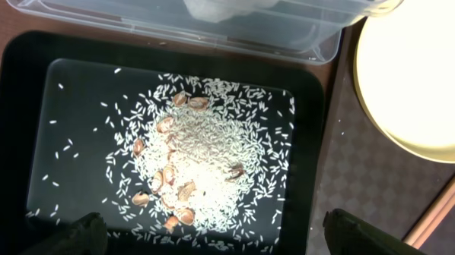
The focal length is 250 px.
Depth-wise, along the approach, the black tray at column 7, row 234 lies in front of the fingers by 84 millimetres.
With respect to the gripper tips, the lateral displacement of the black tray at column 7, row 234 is 180 millimetres left.
